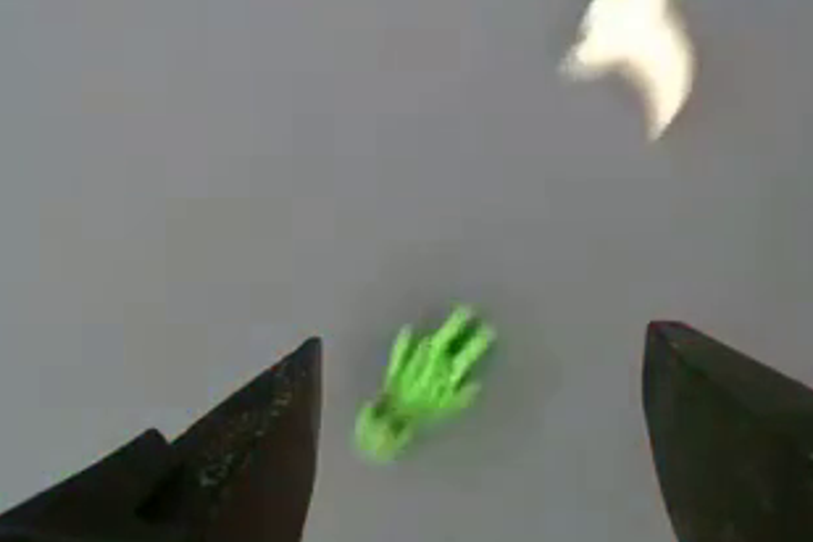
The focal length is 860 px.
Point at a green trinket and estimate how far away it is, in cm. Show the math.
Position in the image: (424, 380)
Opposite edges: (390, 459), (467, 306)
Size in pixels = sqrt((467 - 390)^2 + (459 - 306)^2) = 171 px
Real size: about 3.5 cm
Distance from the camera = focal length * real size / size in pixels = 860 * 3.5 / 171 = 17.6 cm
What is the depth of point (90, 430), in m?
0.19
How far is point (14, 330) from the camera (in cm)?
19.7
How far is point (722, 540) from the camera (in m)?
0.08
